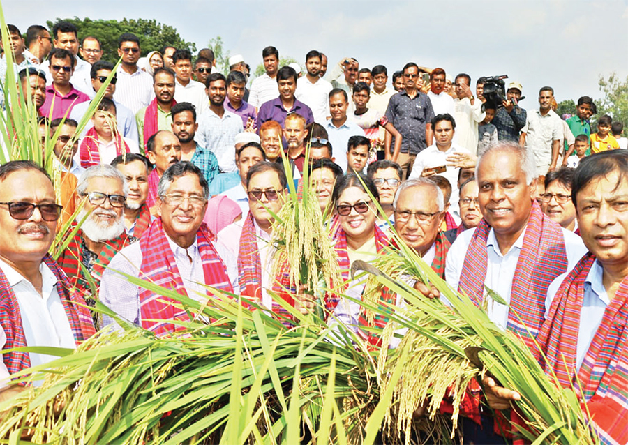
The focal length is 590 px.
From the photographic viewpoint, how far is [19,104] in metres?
3.26

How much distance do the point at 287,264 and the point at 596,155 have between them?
4.66 ft

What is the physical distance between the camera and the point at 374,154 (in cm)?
927

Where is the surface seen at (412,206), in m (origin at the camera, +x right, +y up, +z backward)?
(0.63, 0.10, -3.84)

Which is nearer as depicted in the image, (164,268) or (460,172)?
(164,268)

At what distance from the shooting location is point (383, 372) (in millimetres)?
2168

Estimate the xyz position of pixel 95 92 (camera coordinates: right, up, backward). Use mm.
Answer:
(-3033, 1805, -8227)

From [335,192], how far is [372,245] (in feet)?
1.62

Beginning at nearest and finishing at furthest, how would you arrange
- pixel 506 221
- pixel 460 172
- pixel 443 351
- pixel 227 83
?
pixel 443 351, pixel 506 221, pixel 460 172, pixel 227 83

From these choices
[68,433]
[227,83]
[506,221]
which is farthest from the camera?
[227,83]

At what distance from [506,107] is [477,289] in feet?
24.5

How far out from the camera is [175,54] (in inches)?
350

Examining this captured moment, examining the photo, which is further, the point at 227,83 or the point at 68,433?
the point at 227,83

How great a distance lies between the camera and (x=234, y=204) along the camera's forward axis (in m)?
5.32

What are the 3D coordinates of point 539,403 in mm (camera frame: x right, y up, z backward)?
(731, -586, -1920)

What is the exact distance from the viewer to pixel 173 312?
3.27 metres

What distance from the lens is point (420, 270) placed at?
8.00 ft

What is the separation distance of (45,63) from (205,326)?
7.69m

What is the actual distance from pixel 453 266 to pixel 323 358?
5.30 feet

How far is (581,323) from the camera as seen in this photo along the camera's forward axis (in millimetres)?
2389

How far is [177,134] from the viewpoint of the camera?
679cm

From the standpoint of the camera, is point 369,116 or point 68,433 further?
point 369,116

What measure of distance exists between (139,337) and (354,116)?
792cm
